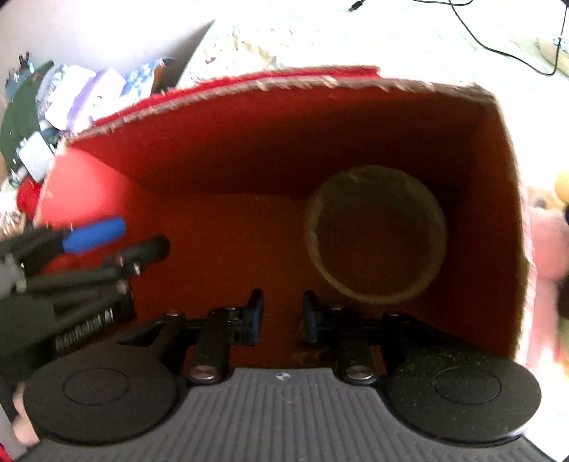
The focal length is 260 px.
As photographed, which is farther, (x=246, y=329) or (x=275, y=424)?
(x=246, y=329)

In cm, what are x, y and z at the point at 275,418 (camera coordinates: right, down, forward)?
(-0.2, 3.7, 4.3)

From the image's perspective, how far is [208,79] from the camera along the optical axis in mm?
298

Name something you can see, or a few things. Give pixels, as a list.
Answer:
- brown round cup (377, 235)
- red cardboard box (498, 199)

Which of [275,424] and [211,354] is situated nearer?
[275,424]

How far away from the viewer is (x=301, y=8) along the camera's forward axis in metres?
0.303

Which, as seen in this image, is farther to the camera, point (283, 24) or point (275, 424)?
point (283, 24)

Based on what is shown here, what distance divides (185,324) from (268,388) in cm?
4.5

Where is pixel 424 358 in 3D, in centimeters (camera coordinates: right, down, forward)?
(3.8, 3.4, 5.8)

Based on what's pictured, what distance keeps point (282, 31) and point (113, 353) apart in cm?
39.4

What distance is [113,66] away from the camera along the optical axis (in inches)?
17.88

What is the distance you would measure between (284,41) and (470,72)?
235 mm

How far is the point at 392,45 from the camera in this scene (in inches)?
9.38

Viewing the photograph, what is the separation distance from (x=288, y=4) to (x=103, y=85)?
0.366 metres

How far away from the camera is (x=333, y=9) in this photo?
0.284 m

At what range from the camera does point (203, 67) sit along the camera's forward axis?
0.314 m

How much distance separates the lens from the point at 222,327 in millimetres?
80

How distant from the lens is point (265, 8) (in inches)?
12.96
